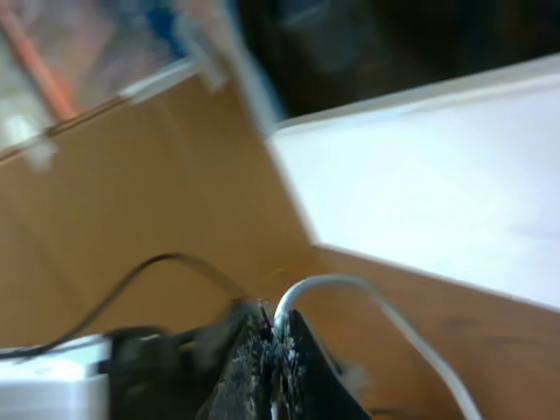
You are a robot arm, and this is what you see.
For my depth test, please say which of point (397, 261) and point (265, 254) is the farther object. Tell me briefly. Answer: I think point (265, 254).
For my depth test, please say which of point (163, 345) and point (2, 387) is the farther object. Tell me briefly. Answer: I think point (163, 345).
For my depth test, please say which of point (527, 280) and point (103, 109) is the farther object. Tell me briefly. Answer: I think point (103, 109).
Now find how far point (103, 109) is from point (64, 275). Tell me briefly. Answer: Somewhere around 15.6 inches.
How far off is point (64, 275) from whoever took this picture? Tell me briefly. Answer: Maybe 33.3 inches.
How long would a straight line from point (265, 254) to point (397, 261) be? Tell me briefly. Answer: Close to 14.8 inches.
